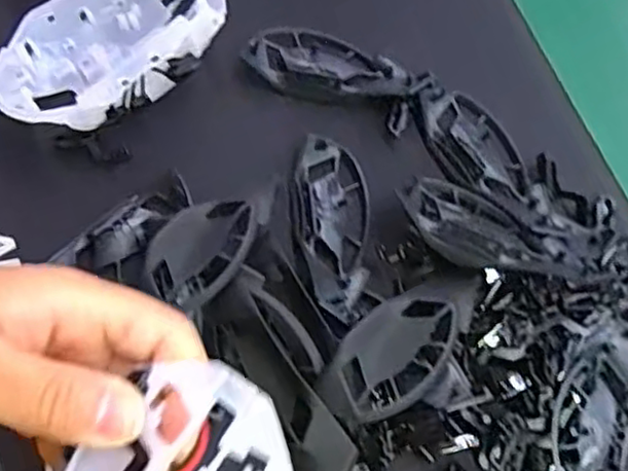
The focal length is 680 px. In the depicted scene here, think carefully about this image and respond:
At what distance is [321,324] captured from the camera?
0.932 ft

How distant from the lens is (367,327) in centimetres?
27.9

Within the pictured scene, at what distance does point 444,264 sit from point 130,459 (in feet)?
0.54

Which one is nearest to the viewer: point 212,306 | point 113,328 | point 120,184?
point 113,328

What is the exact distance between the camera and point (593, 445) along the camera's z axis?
0.29 m

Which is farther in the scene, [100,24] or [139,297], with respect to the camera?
[100,24]

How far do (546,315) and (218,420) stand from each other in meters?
0.17

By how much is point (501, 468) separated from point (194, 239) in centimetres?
15.5

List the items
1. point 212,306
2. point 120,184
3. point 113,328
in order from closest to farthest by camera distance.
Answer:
point 113,328 → point 212,306 → point 120,184

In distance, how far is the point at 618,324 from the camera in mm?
306

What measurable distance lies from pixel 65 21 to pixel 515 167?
0.22 meters

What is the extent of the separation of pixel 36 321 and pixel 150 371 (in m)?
0.04

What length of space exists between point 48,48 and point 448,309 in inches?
8.59

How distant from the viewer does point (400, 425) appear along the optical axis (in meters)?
0.29

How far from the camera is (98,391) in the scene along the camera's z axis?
7.36 inches

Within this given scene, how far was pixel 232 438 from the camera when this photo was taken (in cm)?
19.8

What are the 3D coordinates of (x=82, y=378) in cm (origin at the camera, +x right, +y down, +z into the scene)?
(-6.6, 4.1, 18.8)

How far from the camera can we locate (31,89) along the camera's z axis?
11.85 inches

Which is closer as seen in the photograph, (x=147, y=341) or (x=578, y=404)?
(x=147, y=341)

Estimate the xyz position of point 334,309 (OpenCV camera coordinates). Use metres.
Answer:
(0.008, 0.031, 0.291)

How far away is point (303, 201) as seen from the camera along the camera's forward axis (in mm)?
311

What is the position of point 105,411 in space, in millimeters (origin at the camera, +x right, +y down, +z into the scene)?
(-58, 50, 184)

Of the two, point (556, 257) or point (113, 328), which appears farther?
point (556, 257)
